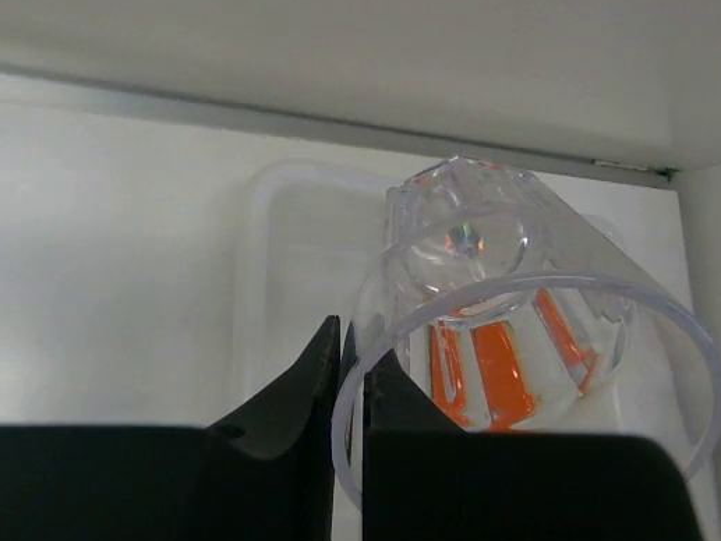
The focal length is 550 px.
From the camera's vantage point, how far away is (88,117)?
429 millimetres

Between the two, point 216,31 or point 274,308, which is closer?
point 216,31

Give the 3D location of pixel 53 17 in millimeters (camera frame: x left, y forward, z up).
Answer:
(202, 362, 167)

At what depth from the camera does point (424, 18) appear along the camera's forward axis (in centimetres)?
39.0

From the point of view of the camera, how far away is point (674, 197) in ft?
2.718

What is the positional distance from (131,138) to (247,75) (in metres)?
0.108

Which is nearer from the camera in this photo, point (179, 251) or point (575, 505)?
point (575, 505)

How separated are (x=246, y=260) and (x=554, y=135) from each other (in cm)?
42.0

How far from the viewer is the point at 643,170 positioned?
0.802m

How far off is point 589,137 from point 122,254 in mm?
538

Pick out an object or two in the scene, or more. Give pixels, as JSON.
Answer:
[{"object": "small clear plastic cup", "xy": [490, 253]}]

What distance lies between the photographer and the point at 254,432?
0.074 m

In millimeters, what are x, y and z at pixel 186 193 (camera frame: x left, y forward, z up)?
(143, 455, 64)

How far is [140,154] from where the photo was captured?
0.443 m

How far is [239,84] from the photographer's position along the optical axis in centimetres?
47.9

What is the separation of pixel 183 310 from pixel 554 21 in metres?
0.363

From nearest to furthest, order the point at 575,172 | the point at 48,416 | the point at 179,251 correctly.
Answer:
the point at 48,416
the point at 179,251
the point at 575,172

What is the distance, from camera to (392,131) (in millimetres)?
594
